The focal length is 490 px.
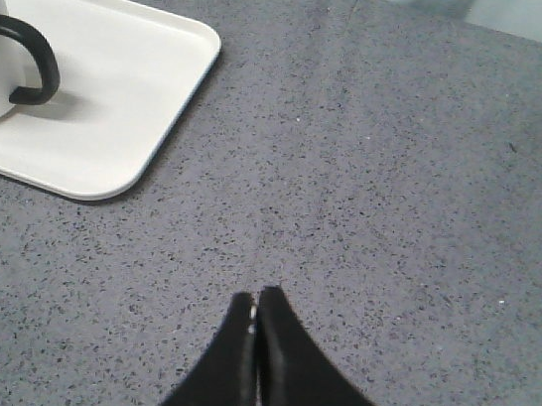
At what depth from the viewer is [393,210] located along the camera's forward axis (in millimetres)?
355

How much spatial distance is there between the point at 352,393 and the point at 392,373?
0.224 m

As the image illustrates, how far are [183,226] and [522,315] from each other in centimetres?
22.2

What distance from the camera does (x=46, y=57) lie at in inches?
12.56

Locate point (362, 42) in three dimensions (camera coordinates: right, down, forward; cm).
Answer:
(9.1, -16.0, 48.8)

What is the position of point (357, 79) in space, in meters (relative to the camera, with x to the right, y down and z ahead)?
(0.079, -0.112, 0.448)

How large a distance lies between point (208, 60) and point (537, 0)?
368mm

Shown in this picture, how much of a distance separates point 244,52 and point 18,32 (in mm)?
200

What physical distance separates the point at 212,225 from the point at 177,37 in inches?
8.38

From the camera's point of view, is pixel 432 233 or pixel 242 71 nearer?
pixel 432 233

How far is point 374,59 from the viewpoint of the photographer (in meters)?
0.472

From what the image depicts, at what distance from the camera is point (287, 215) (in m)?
0.338

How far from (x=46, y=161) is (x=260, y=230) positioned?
15.6 cm

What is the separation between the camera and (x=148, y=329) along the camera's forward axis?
27.4 centimetres

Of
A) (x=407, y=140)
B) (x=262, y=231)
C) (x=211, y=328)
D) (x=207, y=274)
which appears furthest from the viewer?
(x=407, y=140)

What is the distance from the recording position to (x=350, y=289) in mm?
309

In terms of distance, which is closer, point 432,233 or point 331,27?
point 432,233

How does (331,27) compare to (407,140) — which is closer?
(407,140)

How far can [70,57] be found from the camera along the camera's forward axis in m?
0.408

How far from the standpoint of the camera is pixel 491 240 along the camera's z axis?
1.152 ft

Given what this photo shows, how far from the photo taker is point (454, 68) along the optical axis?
48.0 cm

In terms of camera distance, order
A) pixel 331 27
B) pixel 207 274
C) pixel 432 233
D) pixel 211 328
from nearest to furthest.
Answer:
pixel 211 328, pixel 207 274, pixel 432 233, pixel 331 27

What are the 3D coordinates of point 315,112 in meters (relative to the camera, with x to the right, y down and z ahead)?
(0.037, -0.076, 0.410)
